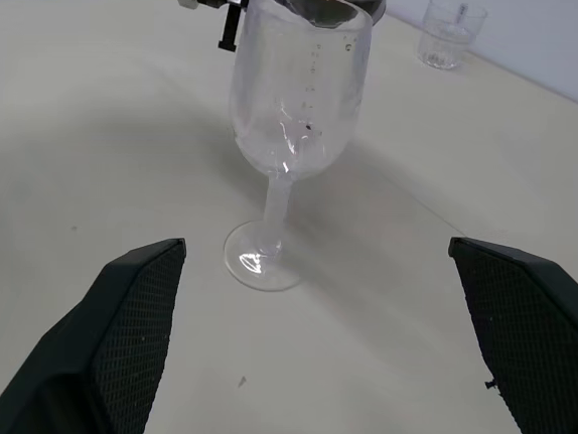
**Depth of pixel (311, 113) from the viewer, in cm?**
18.9cm

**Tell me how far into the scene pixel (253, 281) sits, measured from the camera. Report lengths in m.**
0.273m

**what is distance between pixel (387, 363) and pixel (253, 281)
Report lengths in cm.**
10.0cm

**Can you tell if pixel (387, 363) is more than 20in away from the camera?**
No

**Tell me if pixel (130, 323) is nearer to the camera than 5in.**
Yes

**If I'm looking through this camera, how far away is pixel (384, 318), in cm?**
27.0cm

